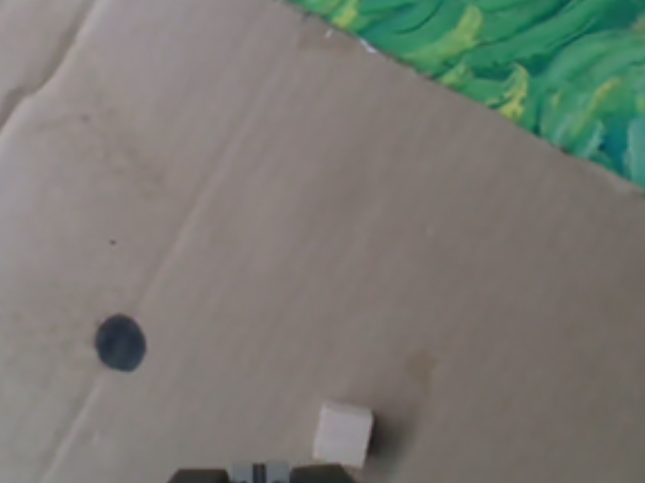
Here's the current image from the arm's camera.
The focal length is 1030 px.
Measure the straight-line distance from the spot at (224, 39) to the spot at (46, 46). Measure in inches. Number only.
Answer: 2.9
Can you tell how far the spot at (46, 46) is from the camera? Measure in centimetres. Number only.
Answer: 41.7
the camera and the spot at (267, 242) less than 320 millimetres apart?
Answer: no
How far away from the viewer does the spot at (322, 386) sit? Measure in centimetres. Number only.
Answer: 41.9
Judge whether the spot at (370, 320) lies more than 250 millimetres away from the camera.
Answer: yes
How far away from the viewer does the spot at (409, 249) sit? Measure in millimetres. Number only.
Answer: 417
